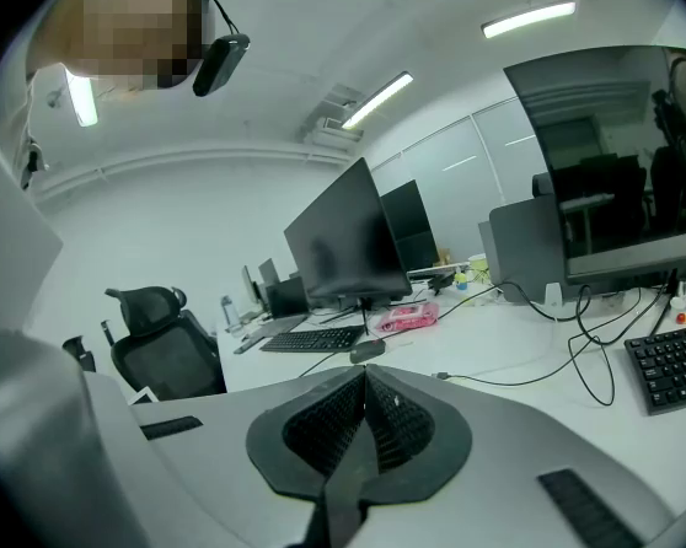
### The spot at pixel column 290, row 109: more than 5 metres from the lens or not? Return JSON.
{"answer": false}

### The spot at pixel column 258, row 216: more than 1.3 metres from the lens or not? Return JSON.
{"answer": true}

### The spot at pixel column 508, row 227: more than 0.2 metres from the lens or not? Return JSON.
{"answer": true}

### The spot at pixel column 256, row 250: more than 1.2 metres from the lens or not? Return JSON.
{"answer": true}

